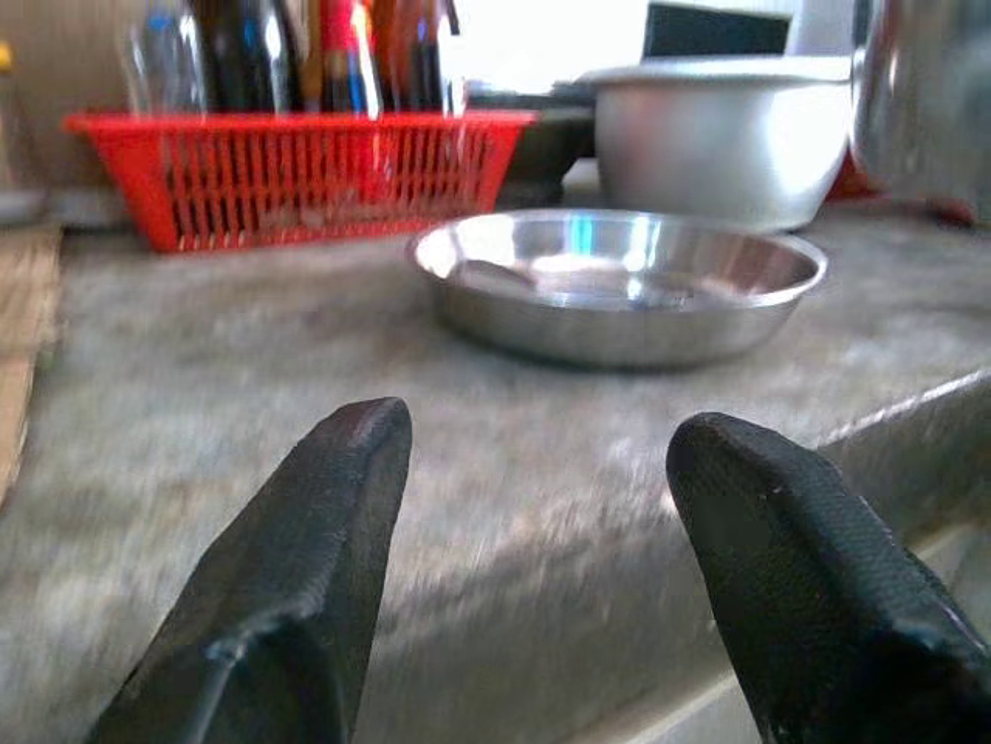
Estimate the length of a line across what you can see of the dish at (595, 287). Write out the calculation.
Real size ≈ 14.1 cm
Edges: (426, 276), (798, 302)
Size in the image = sqrt((798 - 426)^2 + (302 - 276)^2) = 373 px
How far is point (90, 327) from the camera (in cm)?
28.1
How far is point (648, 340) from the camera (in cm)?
21.6
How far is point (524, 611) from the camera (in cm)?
15.0
